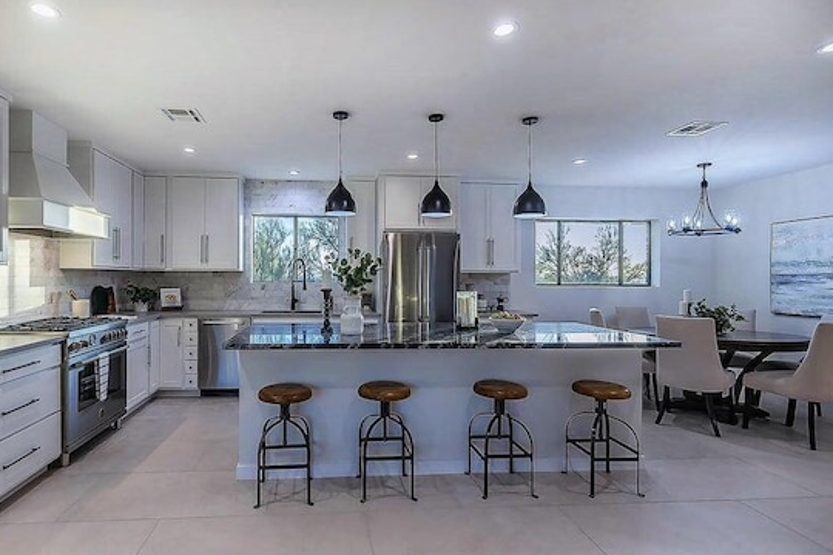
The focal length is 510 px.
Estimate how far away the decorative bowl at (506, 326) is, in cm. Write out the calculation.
Opposite edges: (490, 320), (525, 320)
Real size ≈ 27.9 cm
Size in the image = 525 - 490 = 35 px
Distance = focal length * real size / size in the image = 510 * 27.9 / 35 = 406.5 cm
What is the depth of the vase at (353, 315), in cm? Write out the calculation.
Opposite edges: (352, 295), (351, 336)
Real size ≈ 26.7 cm
Size in the image = sqrt((352 - 351)^2 + (336 - 295)^2) = 41 px
Distance = focal length * real size / size in the image = 510 * 26.7 / 41 = 332.1 cm
